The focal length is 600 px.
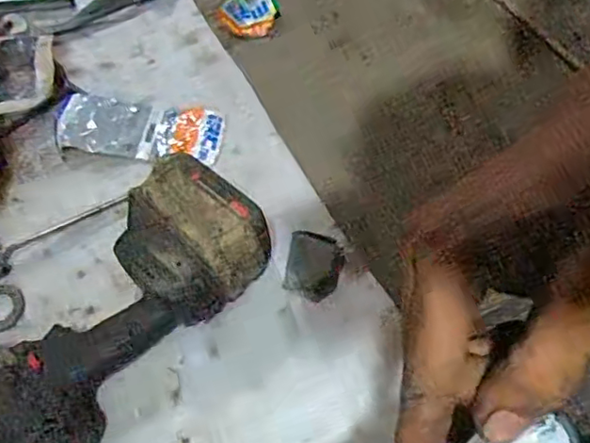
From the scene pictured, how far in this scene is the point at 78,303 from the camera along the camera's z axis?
519mm

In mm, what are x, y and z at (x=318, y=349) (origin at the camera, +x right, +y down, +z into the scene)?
(19, 103, 482)

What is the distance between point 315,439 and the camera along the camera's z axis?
437mm

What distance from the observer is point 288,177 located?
585 millimetres

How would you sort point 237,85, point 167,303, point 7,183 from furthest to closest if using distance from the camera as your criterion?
point 237,85 > point 7,183 > point 167,303

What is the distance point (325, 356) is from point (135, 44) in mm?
454

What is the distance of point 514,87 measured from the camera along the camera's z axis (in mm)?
694

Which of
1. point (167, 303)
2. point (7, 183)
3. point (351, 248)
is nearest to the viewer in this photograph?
point (167, 303)

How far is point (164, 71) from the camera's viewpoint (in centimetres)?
68.2

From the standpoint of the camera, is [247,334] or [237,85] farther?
[237,85]

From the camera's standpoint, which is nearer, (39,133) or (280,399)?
(280,399)

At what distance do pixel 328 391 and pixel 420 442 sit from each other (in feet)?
0.871

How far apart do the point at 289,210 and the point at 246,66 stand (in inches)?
9.08

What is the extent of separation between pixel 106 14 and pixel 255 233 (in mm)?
441

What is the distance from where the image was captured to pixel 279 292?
0.515m

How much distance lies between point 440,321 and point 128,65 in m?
0.583

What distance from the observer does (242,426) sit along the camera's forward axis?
17.80 inches

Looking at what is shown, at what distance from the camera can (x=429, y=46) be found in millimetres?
704

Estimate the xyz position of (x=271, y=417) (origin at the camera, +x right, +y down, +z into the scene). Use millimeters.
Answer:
(-18, 149, 453)

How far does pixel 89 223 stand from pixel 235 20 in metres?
0.335

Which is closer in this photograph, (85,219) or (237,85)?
(85,219)

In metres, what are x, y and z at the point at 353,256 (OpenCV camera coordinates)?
(0.051, 0.031, 0.524)

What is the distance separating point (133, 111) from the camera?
63.7cm
